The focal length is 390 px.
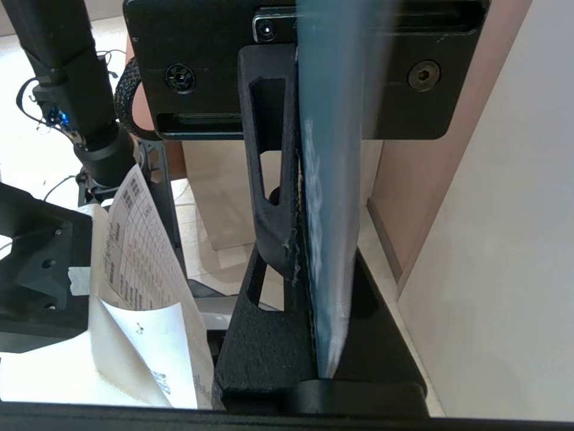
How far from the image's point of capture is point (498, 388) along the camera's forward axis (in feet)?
2.093

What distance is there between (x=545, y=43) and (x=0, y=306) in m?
0.528

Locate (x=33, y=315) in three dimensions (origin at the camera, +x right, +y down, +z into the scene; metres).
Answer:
(-0.150, 0.059, 0.215)

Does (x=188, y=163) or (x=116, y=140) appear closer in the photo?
(x=116, y=140)

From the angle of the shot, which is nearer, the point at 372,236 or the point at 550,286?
the point at 550,286

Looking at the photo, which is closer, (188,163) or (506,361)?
(506,361)

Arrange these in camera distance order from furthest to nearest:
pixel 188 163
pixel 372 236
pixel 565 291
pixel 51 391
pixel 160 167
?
pixel 372 236 > pixel 188 163 > pixel 160 167 > pixel 565 291 > pixel 51 391

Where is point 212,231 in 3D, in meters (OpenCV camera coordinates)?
(-0.215, 0.045, 1.089)

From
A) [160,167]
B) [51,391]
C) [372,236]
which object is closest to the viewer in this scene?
[51,391]

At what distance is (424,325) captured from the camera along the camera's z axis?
2.940 ft

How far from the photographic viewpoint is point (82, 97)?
18.07 inches

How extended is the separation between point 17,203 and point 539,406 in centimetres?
66.1

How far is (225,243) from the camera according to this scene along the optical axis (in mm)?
1146

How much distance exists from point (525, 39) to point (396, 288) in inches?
29.96

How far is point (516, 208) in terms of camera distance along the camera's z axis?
507mm

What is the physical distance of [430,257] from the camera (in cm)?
80.1

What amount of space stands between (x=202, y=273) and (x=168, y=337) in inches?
35.04

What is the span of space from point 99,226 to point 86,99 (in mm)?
254

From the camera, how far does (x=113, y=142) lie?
1.710 feet

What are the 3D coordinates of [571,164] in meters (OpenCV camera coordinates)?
(0.290, -0.052, 0.408)

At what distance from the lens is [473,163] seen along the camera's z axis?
1.903 feet

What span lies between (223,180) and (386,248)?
20.90 inches

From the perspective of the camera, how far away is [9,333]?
20.7 cm
